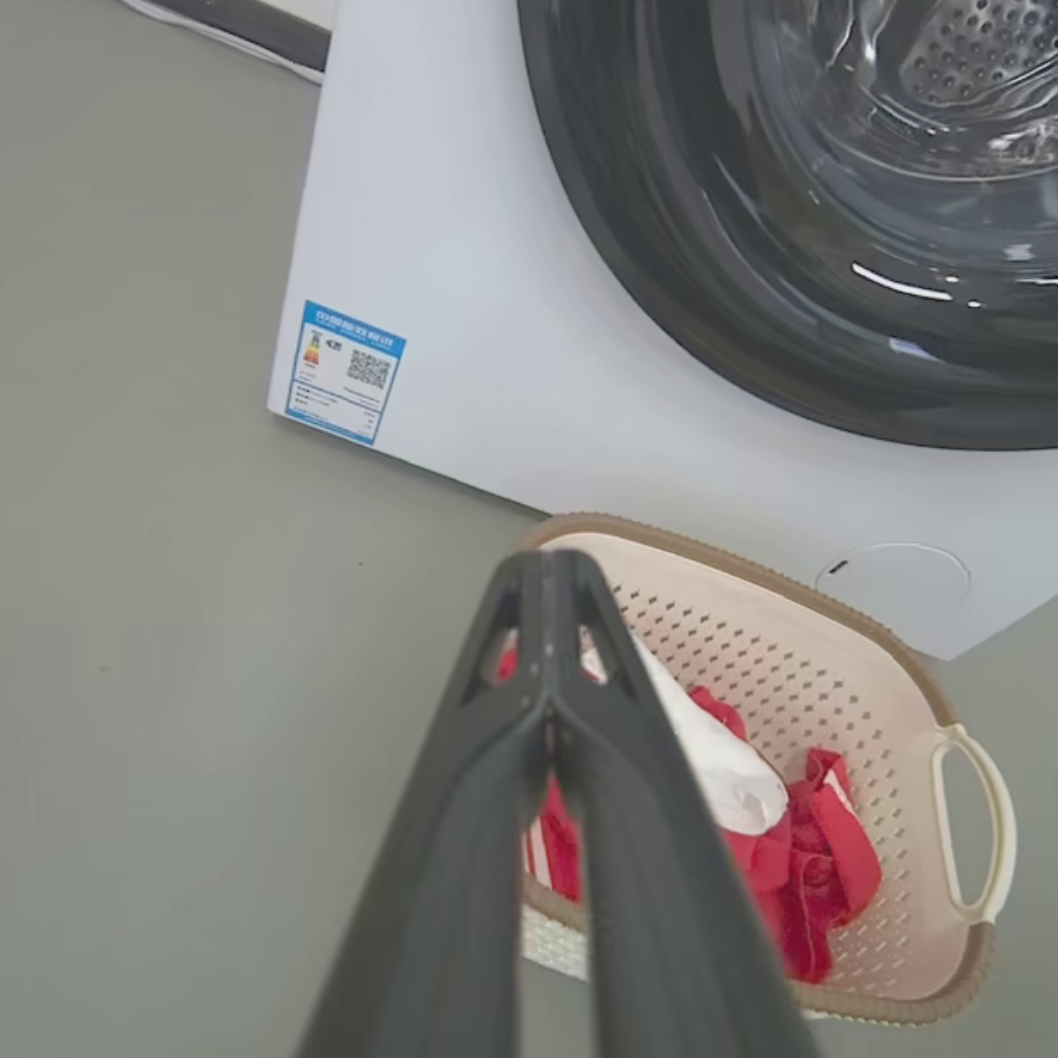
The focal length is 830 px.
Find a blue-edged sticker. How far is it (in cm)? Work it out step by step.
Pixel: (350, 353)
Endpoints: (298, 359), (388, 389)
Size in the image = √((388 − 298)² + (389 − 359)²) = 95 px
Actual size ≈ 6.7 cm
Distance from the camera = focal length × actual size ÷ size in the image = 830 × 6.7 ÷ 95 = 58.5 cm
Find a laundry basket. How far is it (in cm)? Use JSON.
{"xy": [827, 685], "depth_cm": 54.9}
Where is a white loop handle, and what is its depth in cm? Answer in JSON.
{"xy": [954, 736], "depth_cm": 48.8}
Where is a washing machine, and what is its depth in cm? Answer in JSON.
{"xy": [895, 196], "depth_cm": 44.9}
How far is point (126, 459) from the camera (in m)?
0.591
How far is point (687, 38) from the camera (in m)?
0.390
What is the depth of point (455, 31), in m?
0.415
